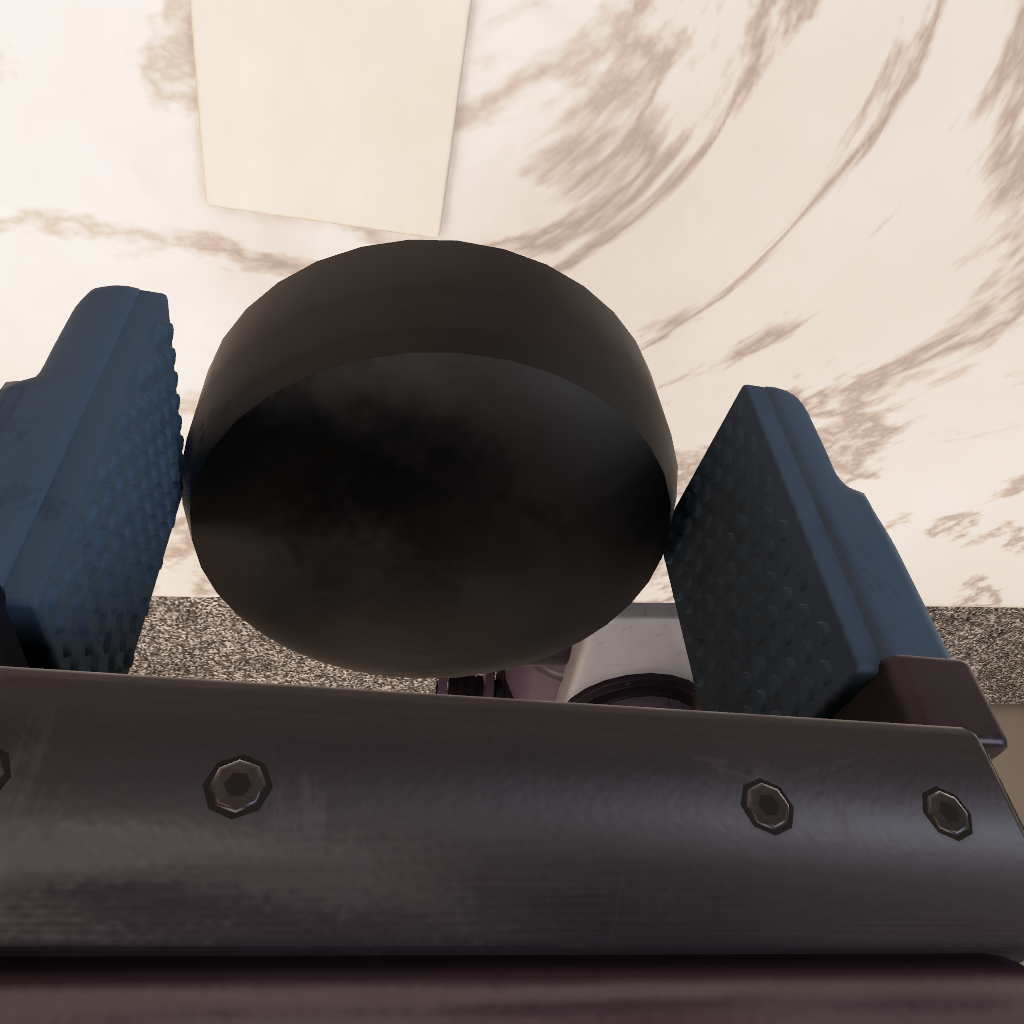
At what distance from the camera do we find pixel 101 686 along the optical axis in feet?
0.204

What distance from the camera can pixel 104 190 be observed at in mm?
369

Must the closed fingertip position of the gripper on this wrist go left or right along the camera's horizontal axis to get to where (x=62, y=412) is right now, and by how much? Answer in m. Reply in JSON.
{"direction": "left", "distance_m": 0.040}

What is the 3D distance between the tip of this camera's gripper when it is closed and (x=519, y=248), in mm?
301

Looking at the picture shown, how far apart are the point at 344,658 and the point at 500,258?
77mm

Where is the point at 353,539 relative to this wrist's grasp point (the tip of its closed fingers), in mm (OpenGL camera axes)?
(-15, -17, 9)

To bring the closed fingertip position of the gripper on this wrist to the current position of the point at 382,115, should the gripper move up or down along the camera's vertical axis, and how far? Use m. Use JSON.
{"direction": "up", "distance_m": 0.161}

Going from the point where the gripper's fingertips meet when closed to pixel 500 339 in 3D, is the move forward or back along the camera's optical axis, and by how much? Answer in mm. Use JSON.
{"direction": "back", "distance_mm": 19}

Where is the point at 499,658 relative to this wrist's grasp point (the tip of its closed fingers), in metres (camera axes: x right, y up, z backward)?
(0.007, -0.040, -0.018)

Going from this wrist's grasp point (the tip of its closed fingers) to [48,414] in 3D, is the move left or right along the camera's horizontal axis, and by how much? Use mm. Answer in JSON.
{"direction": "left", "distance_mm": 41}

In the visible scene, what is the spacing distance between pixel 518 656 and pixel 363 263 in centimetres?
7.6

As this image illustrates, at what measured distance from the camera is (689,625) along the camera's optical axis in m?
0.134

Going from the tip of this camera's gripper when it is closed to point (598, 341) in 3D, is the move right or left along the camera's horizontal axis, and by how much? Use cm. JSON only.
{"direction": "right", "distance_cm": 2.2}

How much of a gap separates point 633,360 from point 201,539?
0.248 ft

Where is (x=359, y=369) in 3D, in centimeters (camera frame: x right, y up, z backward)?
(-2.1, 1.9, -10.9)

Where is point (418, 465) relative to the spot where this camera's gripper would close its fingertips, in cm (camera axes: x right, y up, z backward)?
(-0.4, -0.6, 1.7)

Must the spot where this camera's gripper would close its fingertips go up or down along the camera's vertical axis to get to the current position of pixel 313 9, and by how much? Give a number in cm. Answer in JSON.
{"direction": "up", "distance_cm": 18.8}

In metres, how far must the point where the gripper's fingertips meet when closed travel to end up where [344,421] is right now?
0.024

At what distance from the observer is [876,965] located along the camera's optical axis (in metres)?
0.063

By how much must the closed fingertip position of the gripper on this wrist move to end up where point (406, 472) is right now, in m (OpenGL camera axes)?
(-0.006, -0.007, 0.017)
